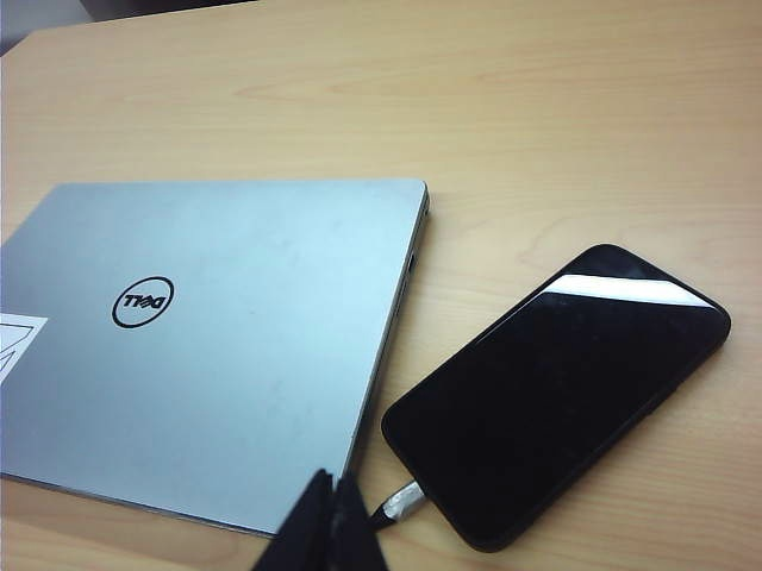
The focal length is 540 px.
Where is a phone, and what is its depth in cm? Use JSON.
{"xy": [560, 386], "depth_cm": 25.1}
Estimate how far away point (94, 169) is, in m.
0.501
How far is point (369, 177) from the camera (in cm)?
40.4
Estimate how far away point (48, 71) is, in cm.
69.2
